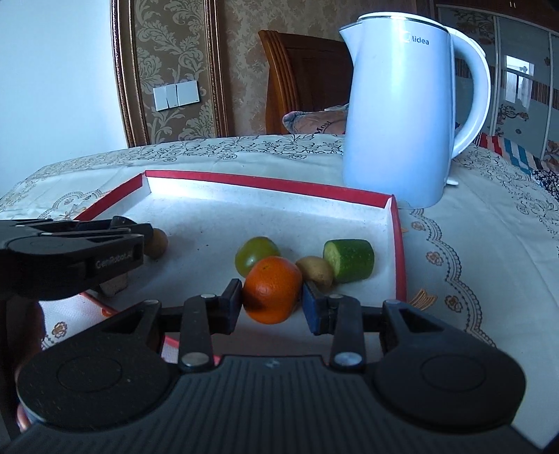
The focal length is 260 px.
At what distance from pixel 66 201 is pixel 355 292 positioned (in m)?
0.469

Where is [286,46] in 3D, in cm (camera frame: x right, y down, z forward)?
(7.0, -80.5, 100.5)

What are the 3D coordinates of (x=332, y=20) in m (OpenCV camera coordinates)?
(0.357, -1.181, 1.169)

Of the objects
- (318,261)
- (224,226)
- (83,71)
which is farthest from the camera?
(83,71)

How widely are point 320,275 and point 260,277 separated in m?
0.057

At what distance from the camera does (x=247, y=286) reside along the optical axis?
131 mm

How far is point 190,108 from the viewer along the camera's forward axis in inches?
35.67

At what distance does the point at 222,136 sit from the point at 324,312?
3.421 ft

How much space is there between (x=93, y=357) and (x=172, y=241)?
8.18 inches

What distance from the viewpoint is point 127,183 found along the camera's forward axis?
304 millimetres

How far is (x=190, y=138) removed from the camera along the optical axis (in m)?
0.962

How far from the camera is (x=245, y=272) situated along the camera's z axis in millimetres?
183

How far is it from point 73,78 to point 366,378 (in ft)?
3.468

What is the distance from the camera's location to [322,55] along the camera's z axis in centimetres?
113.7

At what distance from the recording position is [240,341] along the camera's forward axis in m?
0.155

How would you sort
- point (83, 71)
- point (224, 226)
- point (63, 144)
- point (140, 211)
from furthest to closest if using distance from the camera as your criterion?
point (63, 144)
point (83, 71)
point (140, 211)
point (224, 226)

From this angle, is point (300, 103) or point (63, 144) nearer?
point (63, 144)

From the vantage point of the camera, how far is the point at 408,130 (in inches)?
9.90

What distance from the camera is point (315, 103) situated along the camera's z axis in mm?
1158

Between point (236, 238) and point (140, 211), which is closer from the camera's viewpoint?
point (236, 238)

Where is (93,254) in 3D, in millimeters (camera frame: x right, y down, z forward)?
(-81, 15, 98)

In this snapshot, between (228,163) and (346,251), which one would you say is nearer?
(346,251)

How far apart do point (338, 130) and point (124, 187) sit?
2.718 ft
